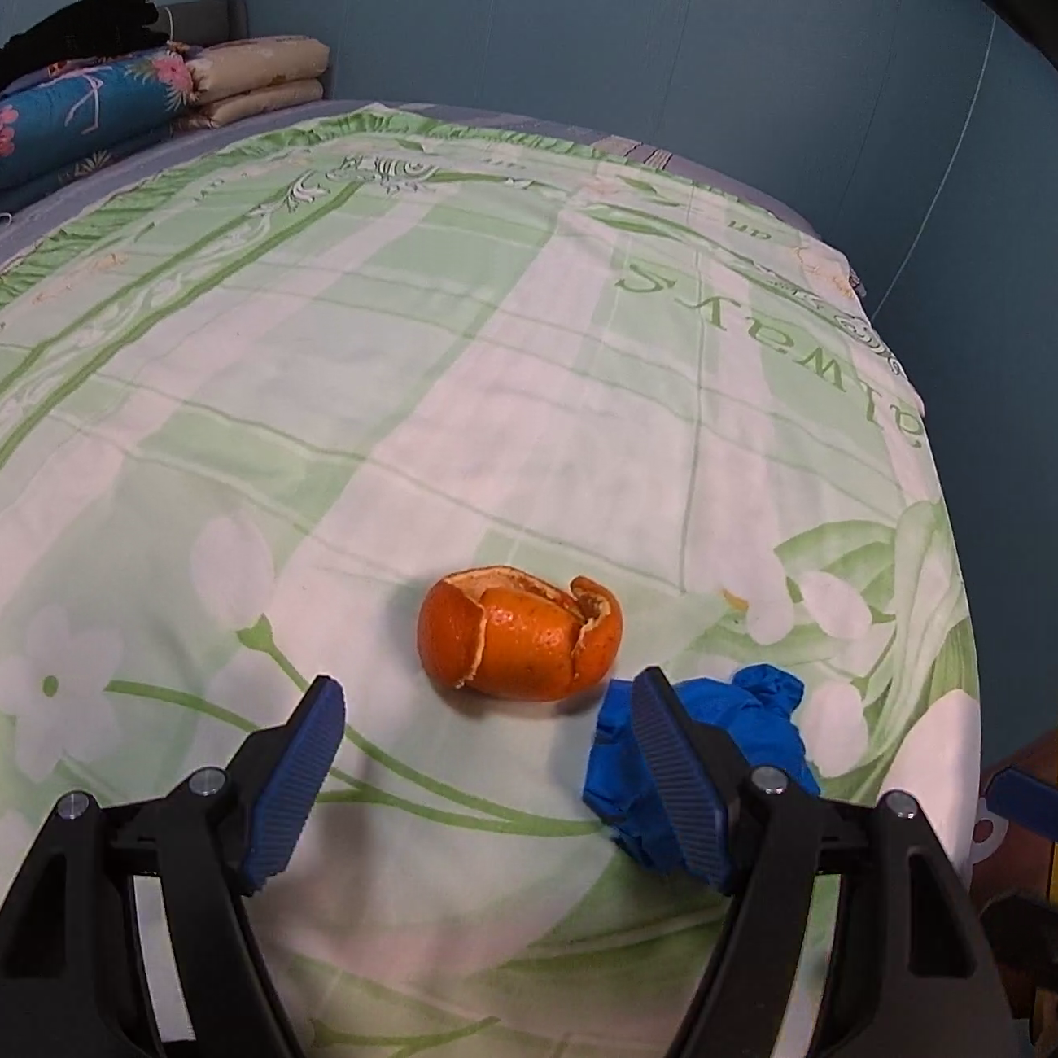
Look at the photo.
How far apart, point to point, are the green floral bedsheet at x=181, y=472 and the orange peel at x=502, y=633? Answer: 16.8 cm
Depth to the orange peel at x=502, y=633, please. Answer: 14.1 cm
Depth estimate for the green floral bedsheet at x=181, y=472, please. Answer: 19.9 cm
